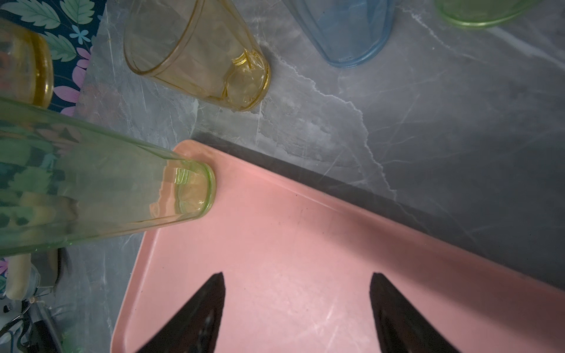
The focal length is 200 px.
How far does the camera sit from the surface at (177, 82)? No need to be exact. 5 inches
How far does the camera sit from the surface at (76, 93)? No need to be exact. 18 inches
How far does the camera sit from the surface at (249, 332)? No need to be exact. 7 inches
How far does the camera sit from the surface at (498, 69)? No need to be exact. 5 inches
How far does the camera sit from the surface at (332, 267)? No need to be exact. 6 inches
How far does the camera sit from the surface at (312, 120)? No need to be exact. 7 inches
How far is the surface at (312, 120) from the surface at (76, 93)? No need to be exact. 24 inches
